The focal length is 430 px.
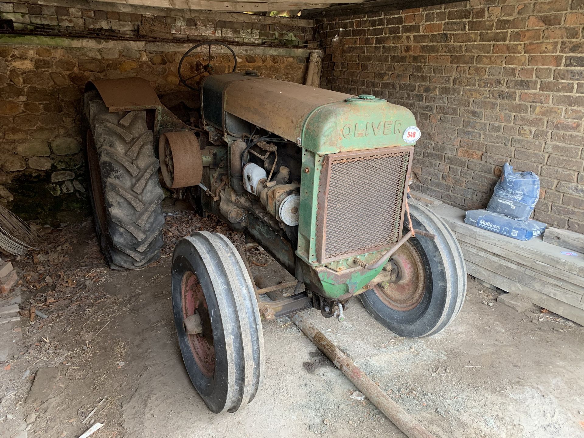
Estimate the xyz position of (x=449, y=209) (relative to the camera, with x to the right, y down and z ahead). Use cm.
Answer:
(141, -8, 386)

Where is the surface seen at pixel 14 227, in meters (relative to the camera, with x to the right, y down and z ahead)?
(-2.33, 0.08, 3.62)

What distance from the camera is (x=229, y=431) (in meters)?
1.99

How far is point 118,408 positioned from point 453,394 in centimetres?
169

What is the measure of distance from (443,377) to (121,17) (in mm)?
4028

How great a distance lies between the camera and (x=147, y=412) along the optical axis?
2068mm

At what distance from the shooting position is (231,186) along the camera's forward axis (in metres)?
2.81

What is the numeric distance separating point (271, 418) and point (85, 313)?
152cm

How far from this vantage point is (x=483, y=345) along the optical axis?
2670mm

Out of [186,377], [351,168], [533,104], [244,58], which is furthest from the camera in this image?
[244,58]

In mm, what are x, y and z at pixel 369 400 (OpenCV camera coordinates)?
(388, 905, 2146)

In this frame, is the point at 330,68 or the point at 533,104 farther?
the point at 330,68

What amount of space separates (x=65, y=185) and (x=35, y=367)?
87.7 inches

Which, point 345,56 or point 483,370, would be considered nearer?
point 483,370

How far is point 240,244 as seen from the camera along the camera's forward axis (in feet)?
11.7

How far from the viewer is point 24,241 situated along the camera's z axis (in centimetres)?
363

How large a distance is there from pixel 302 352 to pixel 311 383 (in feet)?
0.84

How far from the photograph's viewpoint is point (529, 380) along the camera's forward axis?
2.37 m

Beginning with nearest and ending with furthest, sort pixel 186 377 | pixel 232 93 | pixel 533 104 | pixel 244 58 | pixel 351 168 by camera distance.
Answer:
pixel 351 168 → pixel 186 377 → pixel 232 93 → pixel 533 104 → pixel 244 58

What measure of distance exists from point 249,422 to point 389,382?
0.79m

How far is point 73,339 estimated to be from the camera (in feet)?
8.47

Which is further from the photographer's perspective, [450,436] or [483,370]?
[483,370]

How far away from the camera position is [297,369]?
2400 millimetres
